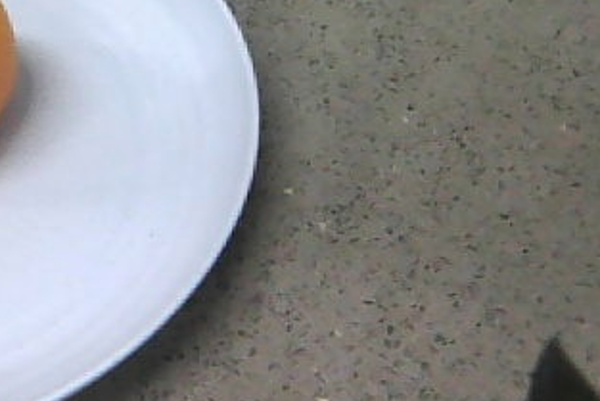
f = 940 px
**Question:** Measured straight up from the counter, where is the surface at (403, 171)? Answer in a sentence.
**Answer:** It's 0 millimeters up.

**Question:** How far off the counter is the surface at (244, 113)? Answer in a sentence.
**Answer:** It's 29 millimeters up.

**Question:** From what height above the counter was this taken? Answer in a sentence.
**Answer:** The camera is at 256 millimeters.

